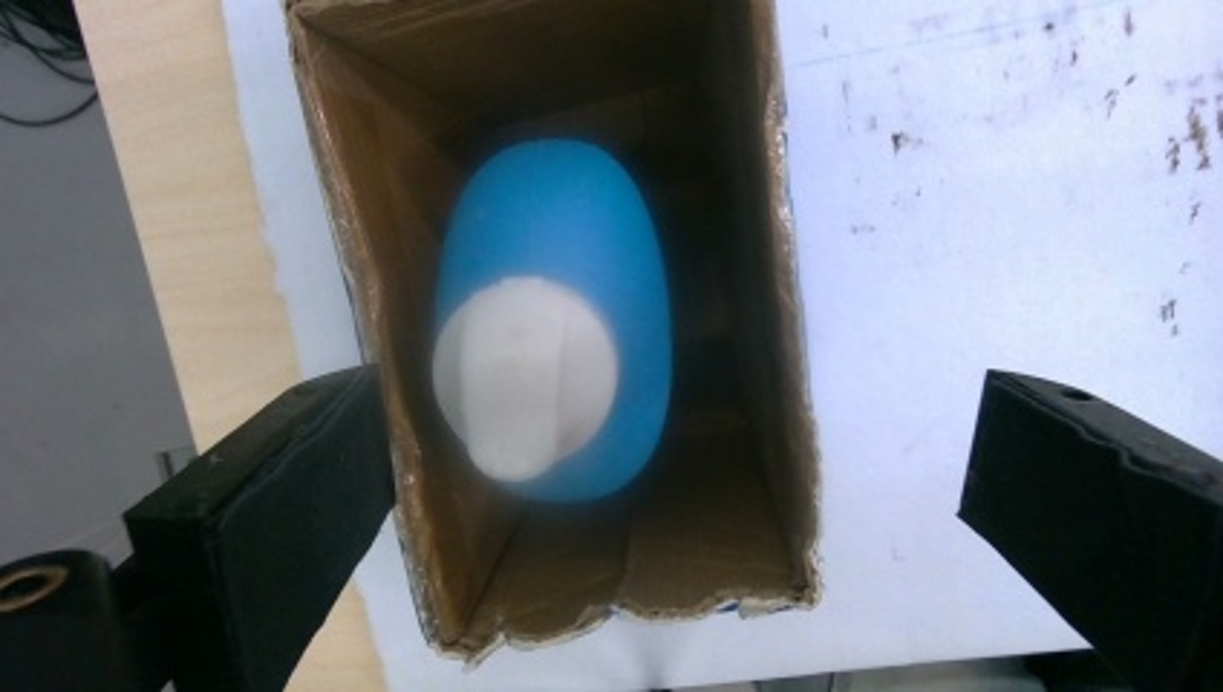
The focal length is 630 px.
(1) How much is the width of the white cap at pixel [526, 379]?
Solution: 3.1 centimeters.
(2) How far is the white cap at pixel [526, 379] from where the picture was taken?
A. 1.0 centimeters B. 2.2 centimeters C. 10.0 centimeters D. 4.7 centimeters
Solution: C.
